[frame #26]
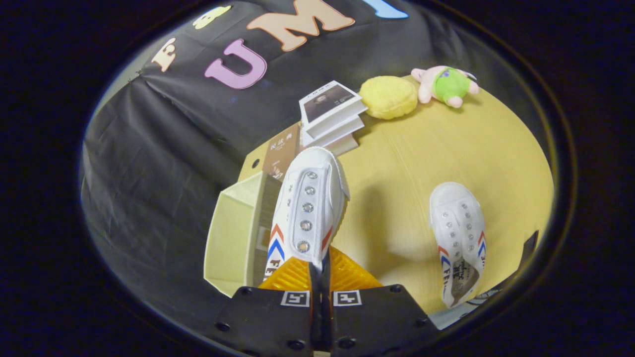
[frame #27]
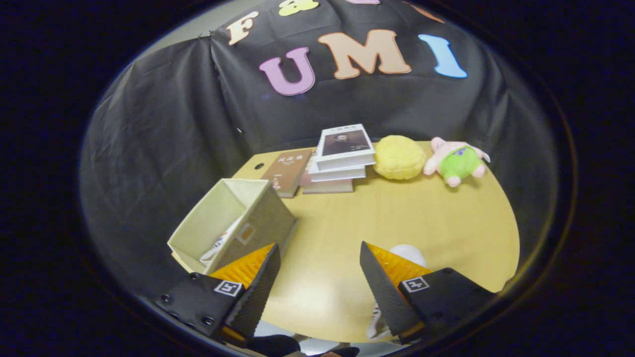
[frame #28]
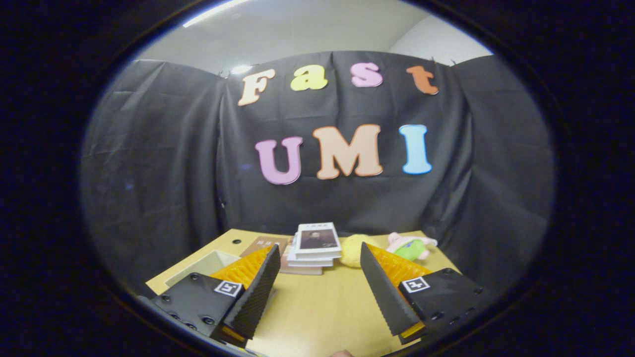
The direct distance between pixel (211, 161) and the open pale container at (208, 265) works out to 84.9 centimeters.
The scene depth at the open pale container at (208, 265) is 35.5 centimeters.
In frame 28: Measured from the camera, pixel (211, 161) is 92.7 centimeters away.
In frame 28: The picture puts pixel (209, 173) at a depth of 92.0 centimeters.
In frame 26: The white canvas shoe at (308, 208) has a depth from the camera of 12.6 centimeters.
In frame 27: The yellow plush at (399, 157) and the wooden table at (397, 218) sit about 18.9 centimeters from each other.
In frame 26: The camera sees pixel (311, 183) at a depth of 13.7 centimeters.
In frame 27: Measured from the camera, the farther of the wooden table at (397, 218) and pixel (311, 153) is pixel (311, 153).
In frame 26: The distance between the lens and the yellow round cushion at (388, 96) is 31.6 centimeters.
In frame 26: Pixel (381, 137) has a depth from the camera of 38.5 centimeters.
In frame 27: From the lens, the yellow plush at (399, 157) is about 40.6 centimeters away.
